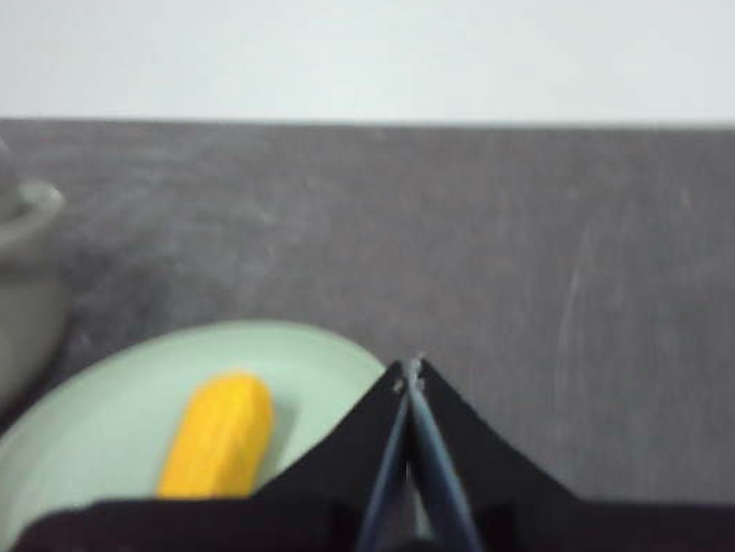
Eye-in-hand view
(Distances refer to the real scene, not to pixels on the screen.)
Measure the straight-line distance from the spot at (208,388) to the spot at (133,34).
About 63 cm

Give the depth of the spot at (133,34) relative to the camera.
About 81 cm

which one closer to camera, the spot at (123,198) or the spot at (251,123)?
The spot at (123,198)

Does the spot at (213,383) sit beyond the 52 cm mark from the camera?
No

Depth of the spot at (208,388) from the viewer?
About 33 cm

